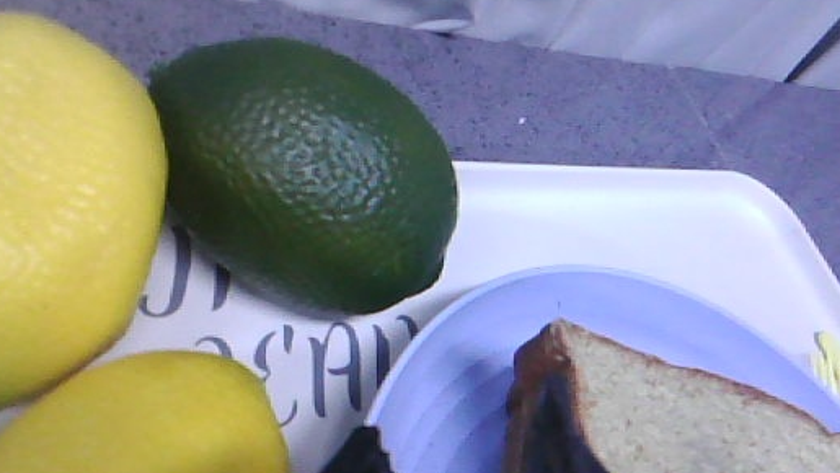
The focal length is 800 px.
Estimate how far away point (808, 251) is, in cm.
40.3
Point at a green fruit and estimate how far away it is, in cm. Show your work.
Pixel: (313, 178)
Edges: (286, 40), (332, 308)
Apparent span = √((332 - 286)² + (308 - 40)²) = 272 px
Physical span ≈ 7.1 cm
Depth = focal length × physical span / apparent span = 800 × 7.1 / 272 = 20.9 cm
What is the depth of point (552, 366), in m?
0.20
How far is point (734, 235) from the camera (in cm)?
39.4
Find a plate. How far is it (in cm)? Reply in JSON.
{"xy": [436, 410], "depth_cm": 23.0}
